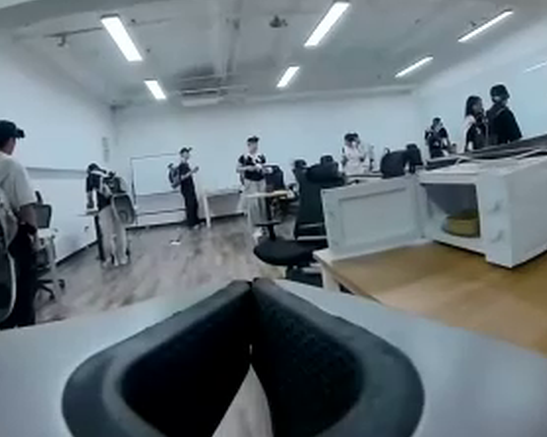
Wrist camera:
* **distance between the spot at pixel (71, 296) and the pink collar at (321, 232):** not in frame
* **deeper object, the spot at pixel (182, 284) vs the spot at pixel (496, 209):** the spot at pixel (182, 284)
* **range the spot at pixel (225, 101) to the spot at pixel (260, 115):** 0.74 m
